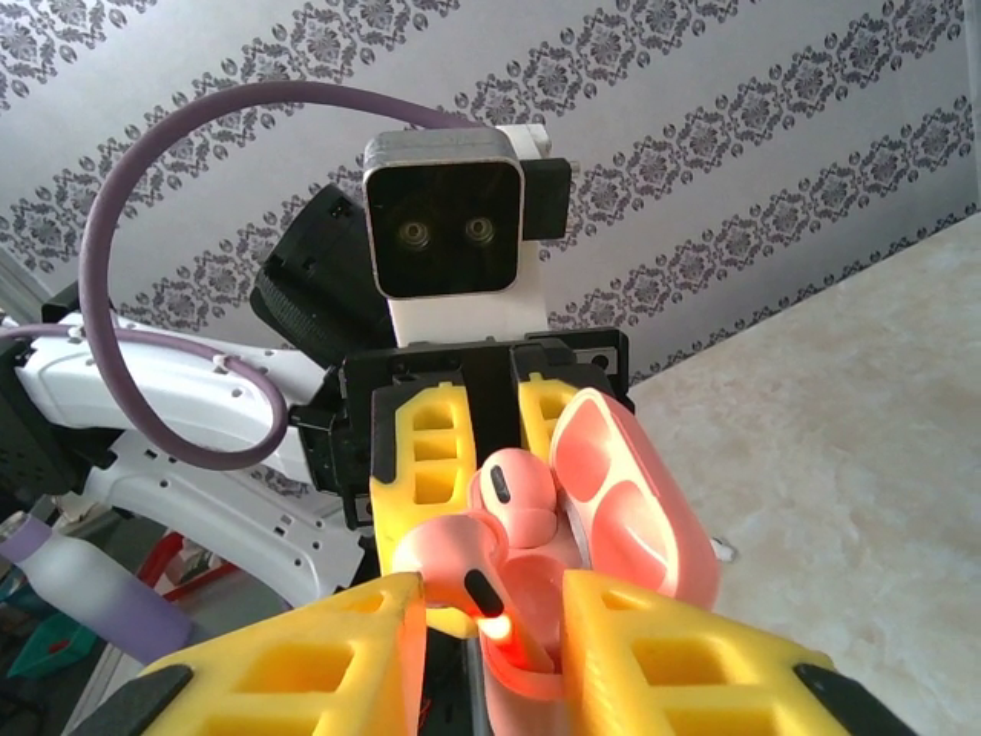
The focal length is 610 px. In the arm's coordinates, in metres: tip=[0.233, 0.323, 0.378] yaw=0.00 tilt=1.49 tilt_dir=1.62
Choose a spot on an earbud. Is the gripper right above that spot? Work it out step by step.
Earbud: pixel (515, 479)
Spot straight below the gripper: (494, 602)
Offset right in the picture ≈ 0.003 m
Offset up in the picture ≈ 0.031 m
Picture right, in the arm's axes = (cos(yaw), sin(yaw)) = (cos(0.00), sin(0.00)) = (1.000, 0.000)
Picture up, in the arm's axes = (-sin(yaw), cos(yaw)) = (0.000, 1.000)
Move = offset right × picture right + offset up × picture up = 0.003 × (1.000, 0.000) + 0.031 × (0.000, 1.000) = (0.003, 0.031) m
Target = tip + move = (0.233, 0.323) + (0.003, 0.031) = (0.236, 0.354) m
Length of the move = √(0.003² + 0.031²) = 0.031 m
Lined up (within 0.02 m)? 0.031 ≥ 0.02, so no
